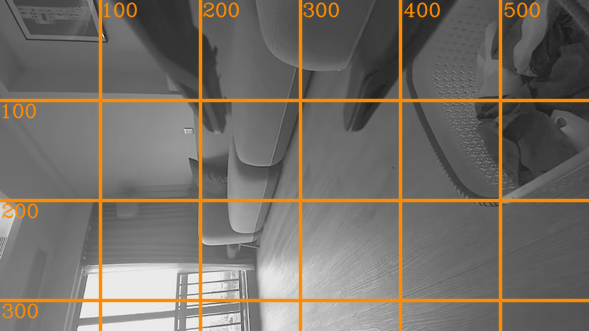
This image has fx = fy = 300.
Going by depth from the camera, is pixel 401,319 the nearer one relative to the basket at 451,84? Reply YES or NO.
NO
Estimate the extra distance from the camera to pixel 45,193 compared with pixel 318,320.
1.91 m
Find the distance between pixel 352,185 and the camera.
1.08 m
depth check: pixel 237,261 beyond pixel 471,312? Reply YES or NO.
YES
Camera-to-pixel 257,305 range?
3.56 m
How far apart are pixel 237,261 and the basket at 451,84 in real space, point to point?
3.60 m
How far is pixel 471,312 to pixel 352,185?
0.55 m
